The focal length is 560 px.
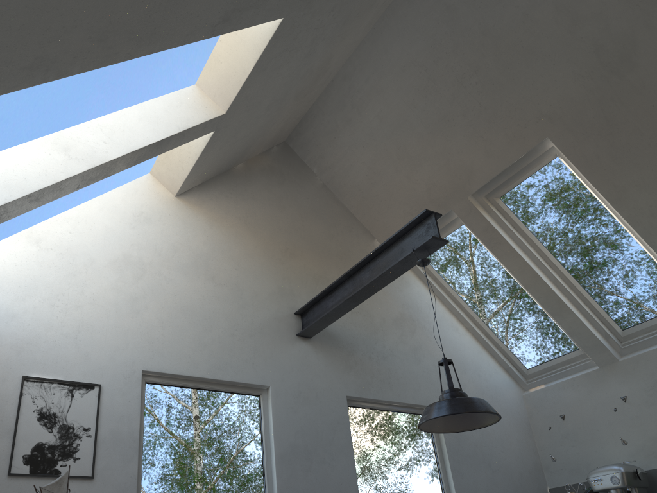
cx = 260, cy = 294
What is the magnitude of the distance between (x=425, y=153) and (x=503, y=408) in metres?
2.51

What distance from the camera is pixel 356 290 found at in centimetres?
401

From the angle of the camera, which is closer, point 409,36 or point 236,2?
point 236,2

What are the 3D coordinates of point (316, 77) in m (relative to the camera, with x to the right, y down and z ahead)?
(0.48, -1.75, 4.53)

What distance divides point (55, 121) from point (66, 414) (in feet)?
29.9

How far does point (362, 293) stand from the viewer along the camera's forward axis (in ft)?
12.8

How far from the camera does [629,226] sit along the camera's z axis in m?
4.22

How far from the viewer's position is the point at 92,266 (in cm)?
394

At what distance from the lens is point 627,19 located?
351 centimetres

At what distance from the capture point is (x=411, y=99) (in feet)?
15.0

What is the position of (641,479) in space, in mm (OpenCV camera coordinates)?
(2870, 1392, 4229)

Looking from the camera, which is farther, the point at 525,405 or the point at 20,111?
the point at 20,111

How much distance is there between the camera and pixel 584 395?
16.3ft

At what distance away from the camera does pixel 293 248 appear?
494 centimetres

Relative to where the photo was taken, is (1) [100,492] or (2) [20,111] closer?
(1) [100,492]

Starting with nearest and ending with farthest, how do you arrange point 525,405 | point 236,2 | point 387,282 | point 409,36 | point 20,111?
1. point 236,2
2. point 387,282
3. point 409,36
4. point 525,405
5. point 20,111

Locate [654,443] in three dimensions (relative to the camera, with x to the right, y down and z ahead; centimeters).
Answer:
(309, 117, 441)

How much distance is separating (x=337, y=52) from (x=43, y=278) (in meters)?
2.80

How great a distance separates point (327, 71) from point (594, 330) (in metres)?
3.12

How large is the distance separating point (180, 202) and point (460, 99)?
7.71 ft

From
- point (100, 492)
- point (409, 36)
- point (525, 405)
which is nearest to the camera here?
point (100, 492)

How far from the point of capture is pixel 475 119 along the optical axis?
14.3ft

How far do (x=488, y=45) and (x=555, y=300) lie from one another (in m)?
2.16
